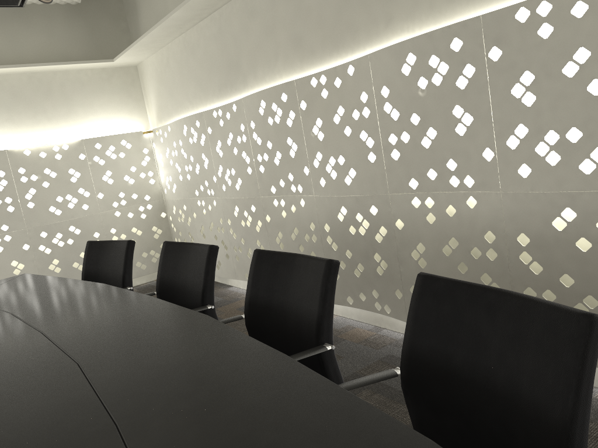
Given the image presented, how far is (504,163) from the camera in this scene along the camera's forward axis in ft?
6.34

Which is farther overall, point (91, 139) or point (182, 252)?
point (91, 139)

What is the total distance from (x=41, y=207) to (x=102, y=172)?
0.58 metres

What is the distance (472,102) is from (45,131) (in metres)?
3.76

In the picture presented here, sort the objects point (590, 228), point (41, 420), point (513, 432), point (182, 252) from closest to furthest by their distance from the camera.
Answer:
point (513, 432) < point (41, 420) < point (590, 228) < point (182, 252)

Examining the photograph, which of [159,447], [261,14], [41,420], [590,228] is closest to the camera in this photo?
[159,447]

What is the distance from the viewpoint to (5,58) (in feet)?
13.9

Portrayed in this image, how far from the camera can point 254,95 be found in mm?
3177

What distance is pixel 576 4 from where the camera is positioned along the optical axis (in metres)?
1.63

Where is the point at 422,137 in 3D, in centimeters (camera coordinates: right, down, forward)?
(53, -37, 223)

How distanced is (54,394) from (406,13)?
196cm

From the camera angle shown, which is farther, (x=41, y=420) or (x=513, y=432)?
(x=41, y=420)

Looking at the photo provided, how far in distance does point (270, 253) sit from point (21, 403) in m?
0.81

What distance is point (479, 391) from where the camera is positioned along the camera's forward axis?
3.14ft

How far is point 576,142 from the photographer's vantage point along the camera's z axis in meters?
1.69

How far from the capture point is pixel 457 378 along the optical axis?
3.29 ft

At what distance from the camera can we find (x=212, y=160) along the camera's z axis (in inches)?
153

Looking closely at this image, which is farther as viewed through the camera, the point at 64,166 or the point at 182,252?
the point at 64,166

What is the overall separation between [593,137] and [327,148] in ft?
4.45

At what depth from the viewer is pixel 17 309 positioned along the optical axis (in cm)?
189

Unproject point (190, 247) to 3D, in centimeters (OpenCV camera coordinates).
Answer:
(-44, 9, 210)

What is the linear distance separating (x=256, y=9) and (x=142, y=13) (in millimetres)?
1831

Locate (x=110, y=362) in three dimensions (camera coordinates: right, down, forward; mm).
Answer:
(-435, 321, 1198)
